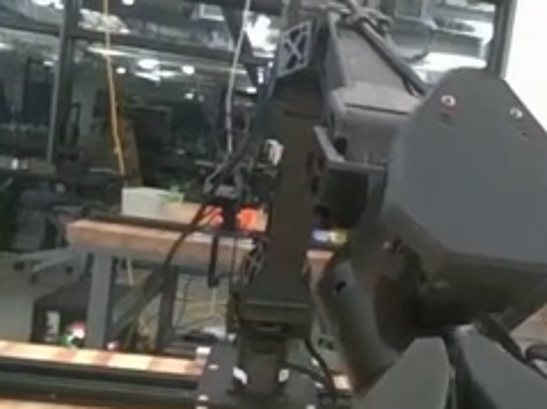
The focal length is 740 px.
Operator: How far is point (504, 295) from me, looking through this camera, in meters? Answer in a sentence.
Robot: In camera coordinates, point (504, 295) has a depth of 0.219 m.
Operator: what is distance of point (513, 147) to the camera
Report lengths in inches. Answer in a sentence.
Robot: Point (513, 147) is at a depth of 9.2 in.
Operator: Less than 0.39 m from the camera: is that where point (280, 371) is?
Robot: No.
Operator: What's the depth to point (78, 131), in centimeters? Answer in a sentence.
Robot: The camera sees point (78, 131) at a depth of 400.9 cm.
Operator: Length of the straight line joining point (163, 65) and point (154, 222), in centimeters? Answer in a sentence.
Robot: The distance of point (163, 65) from point (154, 222) is about 195.8 cm.
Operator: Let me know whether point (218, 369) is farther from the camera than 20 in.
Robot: Yes.
